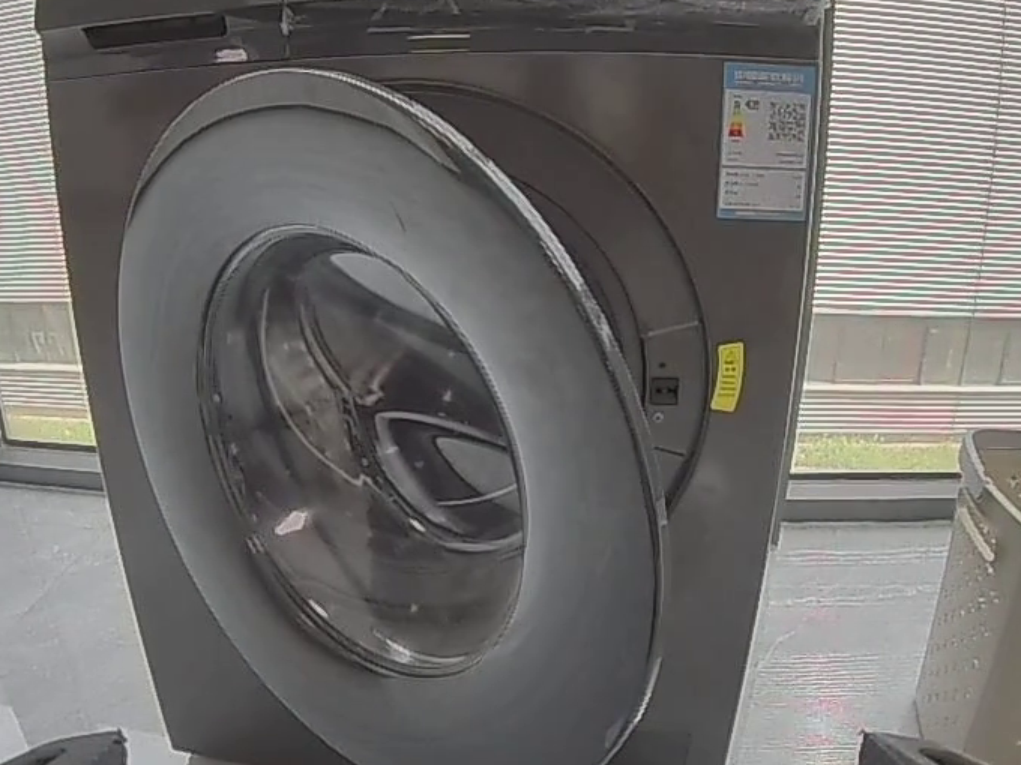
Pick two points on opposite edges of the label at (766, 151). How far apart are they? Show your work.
Physical span ≈ 10.8 cm
Edge pixels: (763, 220), (770, 65)
Span in pixels = sqrt((770 - 763)^2 + (220 - 65)^2) = 155 px
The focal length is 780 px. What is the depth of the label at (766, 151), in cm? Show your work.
Distance from the camera = focal length * physical span / span in pixels = 780 * 10.8 / 155 = 54.3 cm
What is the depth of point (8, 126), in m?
1.272
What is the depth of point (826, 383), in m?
1.238
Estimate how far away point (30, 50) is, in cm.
122.6
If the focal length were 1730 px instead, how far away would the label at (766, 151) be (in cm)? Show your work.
Distance from the camera = focal length * physical span / span in pixels = 1730 * 10.8 / 155 = 120.5 cm
